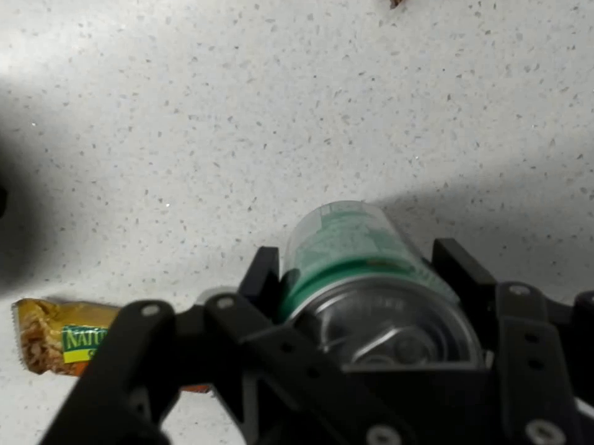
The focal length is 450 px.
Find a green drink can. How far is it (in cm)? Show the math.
Pixel: (369, 301)
Edge pixels: (282, 287), (445, 283)
Span in the image = sqrt((445 - 282)^2 + (287 - 283)^2) = 163 px
True span: about 4.6 cm
Depth = focal length * true span / span in the image = 450 * 4.6 / 163 = 12.7 cm
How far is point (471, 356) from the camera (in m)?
0.120
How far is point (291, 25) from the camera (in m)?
0.225
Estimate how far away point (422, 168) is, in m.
0.237
